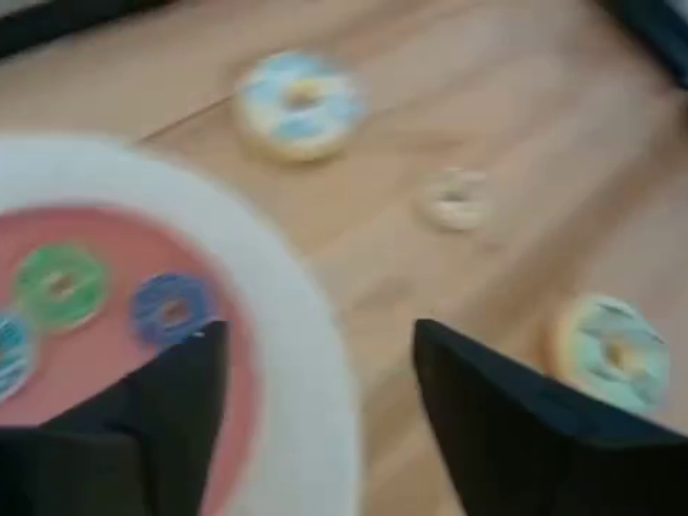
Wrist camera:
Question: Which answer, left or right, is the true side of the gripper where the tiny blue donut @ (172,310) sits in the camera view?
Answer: Left

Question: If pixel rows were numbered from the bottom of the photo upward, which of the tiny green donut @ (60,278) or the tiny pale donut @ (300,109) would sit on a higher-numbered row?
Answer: The tiny pale donut

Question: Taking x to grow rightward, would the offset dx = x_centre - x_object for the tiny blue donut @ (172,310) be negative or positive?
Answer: Positive

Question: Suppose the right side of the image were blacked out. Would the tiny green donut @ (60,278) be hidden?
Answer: No

